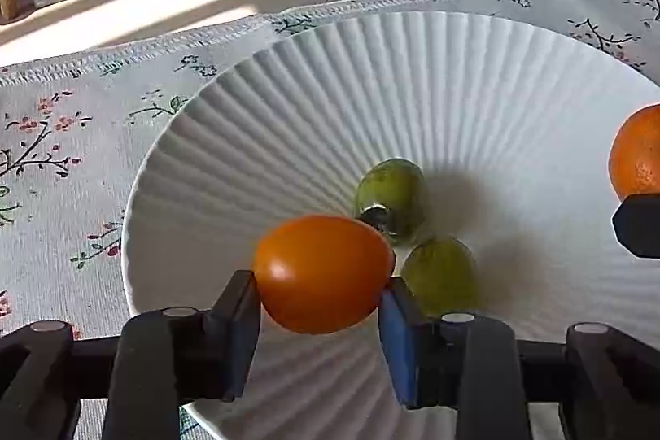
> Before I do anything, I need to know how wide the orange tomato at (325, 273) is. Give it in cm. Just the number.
3.3
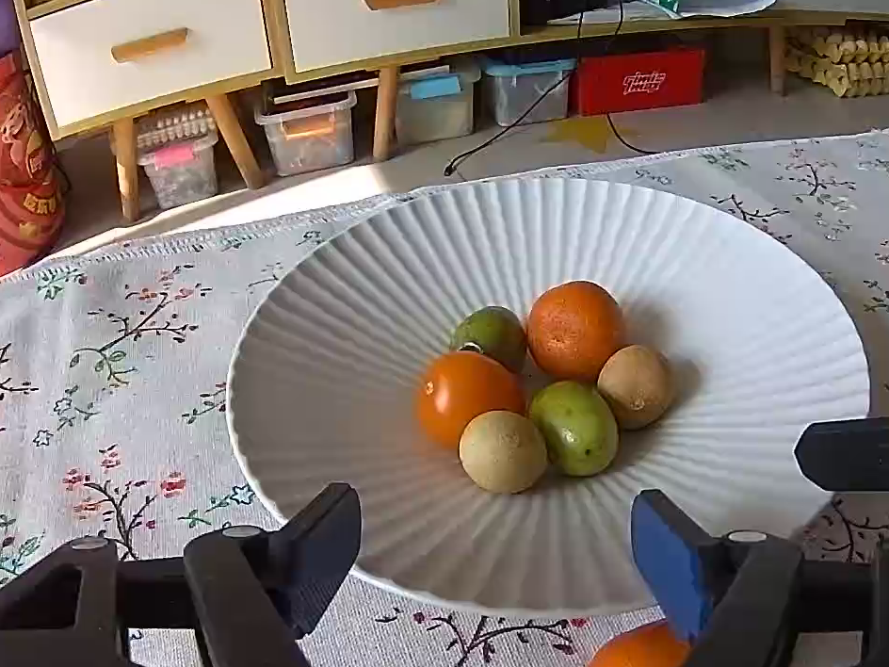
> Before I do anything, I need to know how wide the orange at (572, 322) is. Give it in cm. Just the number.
3.3
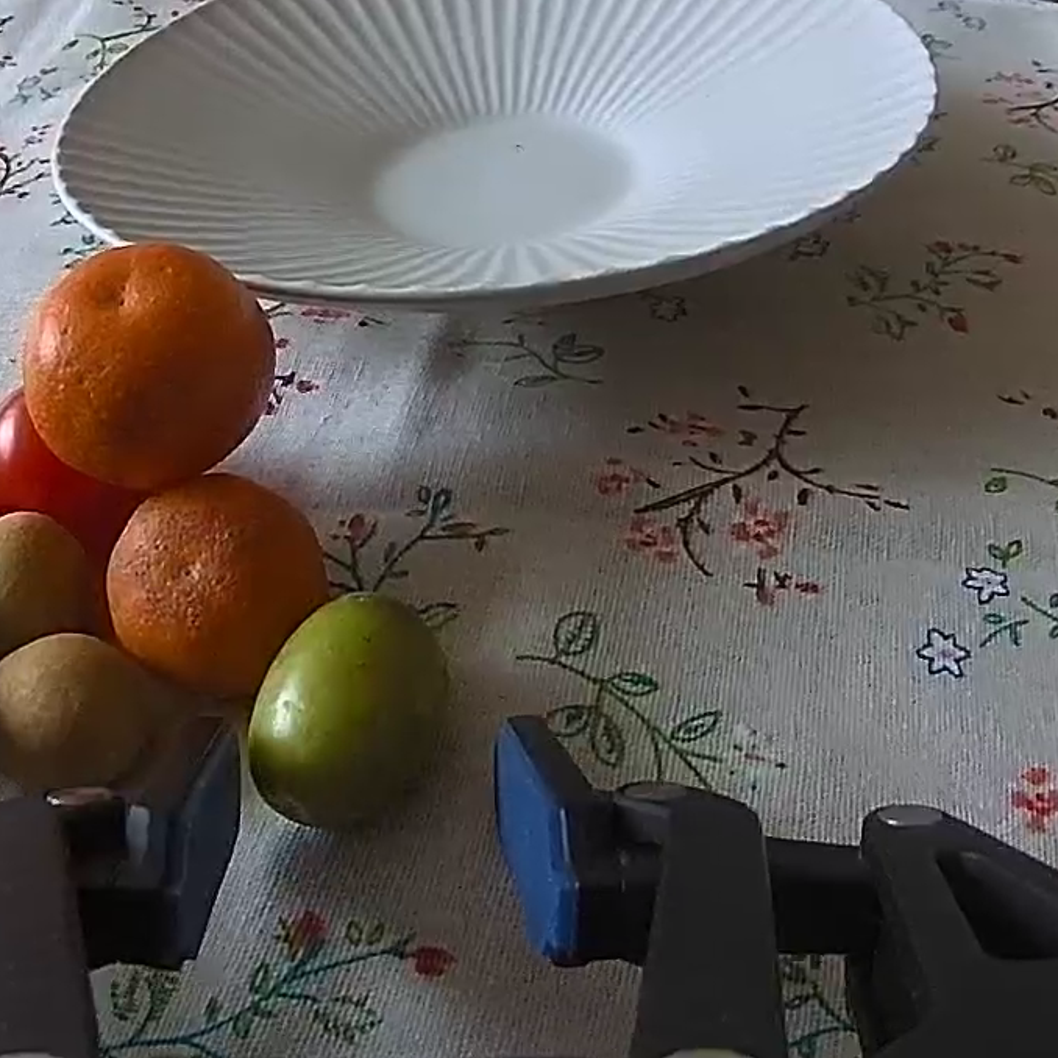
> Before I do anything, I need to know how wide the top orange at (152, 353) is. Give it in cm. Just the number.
4.0
